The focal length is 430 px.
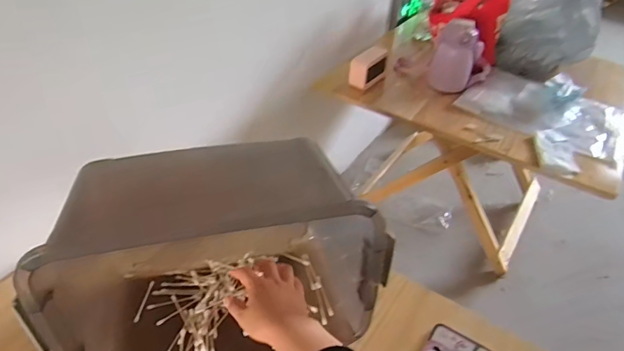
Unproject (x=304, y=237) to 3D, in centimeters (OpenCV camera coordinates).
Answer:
(-1.1, 10.5, 70.3)

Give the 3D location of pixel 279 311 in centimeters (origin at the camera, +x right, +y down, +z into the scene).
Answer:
(-3.4, 15.1, 45.9)

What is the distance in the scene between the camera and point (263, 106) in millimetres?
1050

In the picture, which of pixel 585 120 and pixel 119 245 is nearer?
pixel 119 245

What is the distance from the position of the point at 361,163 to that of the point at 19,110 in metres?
1.371

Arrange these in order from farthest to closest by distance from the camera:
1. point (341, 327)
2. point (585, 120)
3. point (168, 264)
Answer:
point (585, 120)
point (168, 264)
point (341, 327)

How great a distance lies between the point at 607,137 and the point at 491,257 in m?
0.528

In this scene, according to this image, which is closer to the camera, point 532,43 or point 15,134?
point 15,134

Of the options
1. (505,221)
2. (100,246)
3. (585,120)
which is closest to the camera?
(100,246)

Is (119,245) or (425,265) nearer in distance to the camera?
(119,245)

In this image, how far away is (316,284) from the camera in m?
0.640

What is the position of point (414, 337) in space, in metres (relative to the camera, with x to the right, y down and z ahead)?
(0.148, 0.231, 0.582)

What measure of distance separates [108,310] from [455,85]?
3.510ft

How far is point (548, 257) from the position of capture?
152.1 centimetres

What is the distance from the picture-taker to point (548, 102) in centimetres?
123.8

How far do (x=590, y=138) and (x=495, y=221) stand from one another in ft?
2.262

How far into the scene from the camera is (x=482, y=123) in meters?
1.122

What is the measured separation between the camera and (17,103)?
72.1 centimetres

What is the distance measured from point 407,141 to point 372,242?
145.8cm

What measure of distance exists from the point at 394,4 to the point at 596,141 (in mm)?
868

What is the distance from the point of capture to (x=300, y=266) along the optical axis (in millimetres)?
675

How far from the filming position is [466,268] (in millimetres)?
1530

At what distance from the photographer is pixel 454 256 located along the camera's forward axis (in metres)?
1.540
